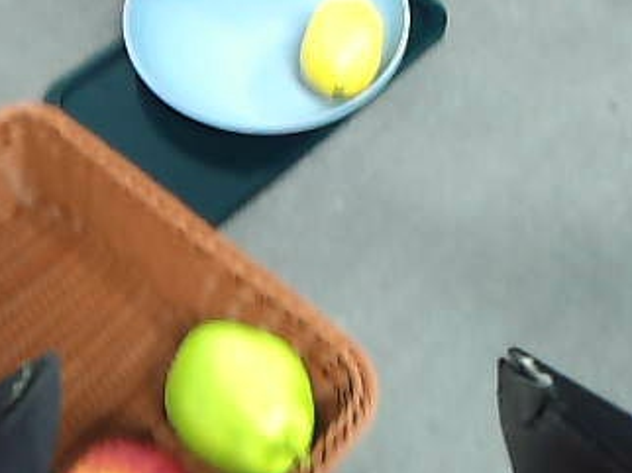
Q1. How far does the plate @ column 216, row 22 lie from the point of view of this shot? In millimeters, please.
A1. 647

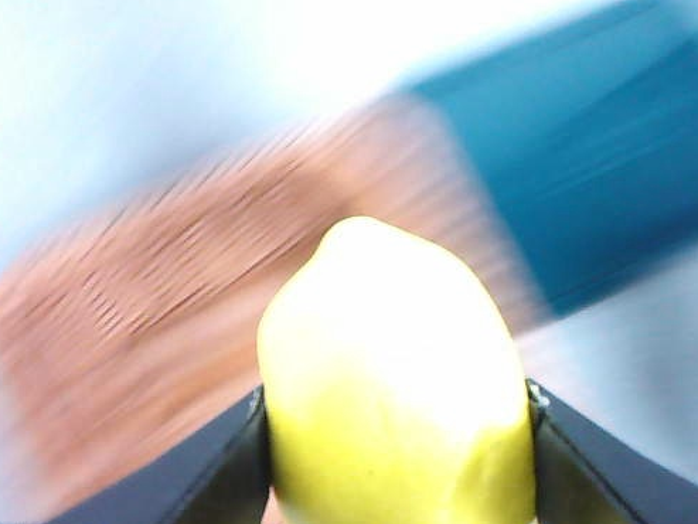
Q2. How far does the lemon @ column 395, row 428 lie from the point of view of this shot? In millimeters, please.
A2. 101

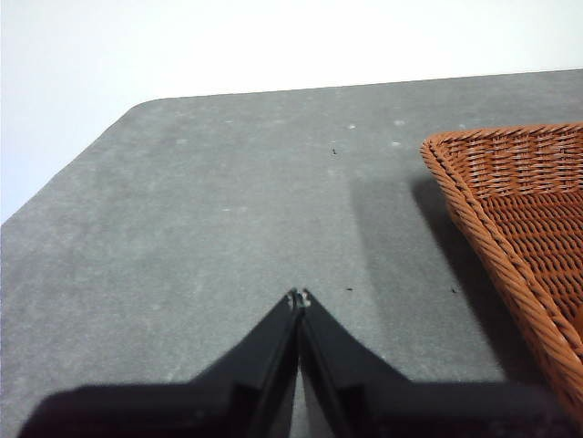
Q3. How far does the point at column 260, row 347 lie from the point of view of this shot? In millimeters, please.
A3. 92

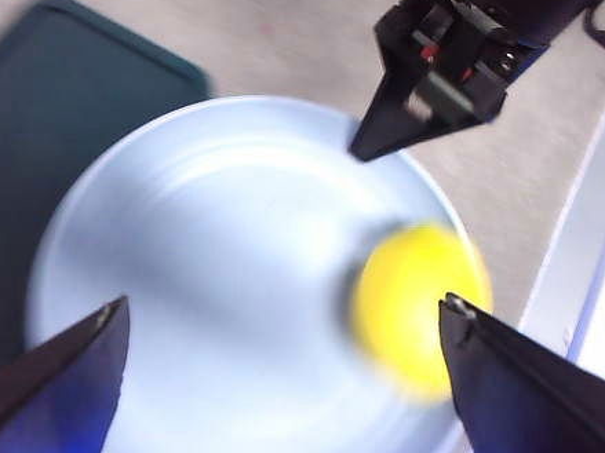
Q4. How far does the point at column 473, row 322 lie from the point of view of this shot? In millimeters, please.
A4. 115

